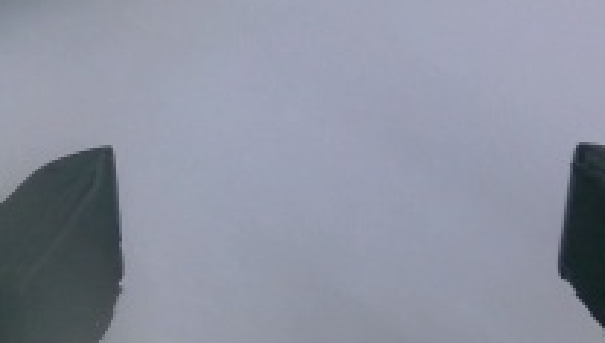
Which is closer to the camera if you compare the table at (429,45) and the spot at (350,300)? the spot at (350,300)
Say how far the table at (429,45) is from the spot at (341,109). 2.0 in
Can you tell how far the spot at (388,332) is from the camera? 6.9 in
Distance of the spot at (484,283) from camera < 4 in? (Y/N) N
Would you say the spot at (405,45) lies more than 13 in from where the camera is? (Y/N) N
How much farther into the scene does the spot at (333,178) lie than the spot at (4,216)? 5.4 in
